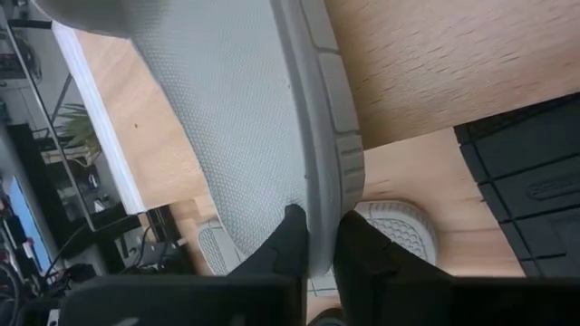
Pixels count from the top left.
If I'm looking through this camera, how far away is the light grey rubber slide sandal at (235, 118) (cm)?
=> About 12.2 centimeters.
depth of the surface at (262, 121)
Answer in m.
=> About 0.113 meters.
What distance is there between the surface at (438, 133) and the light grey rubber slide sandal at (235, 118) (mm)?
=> About 173 millimeters.
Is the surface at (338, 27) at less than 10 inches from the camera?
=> Yes.
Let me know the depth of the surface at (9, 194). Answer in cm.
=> About 99.7 centimeters.
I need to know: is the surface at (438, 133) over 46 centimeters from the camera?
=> No.
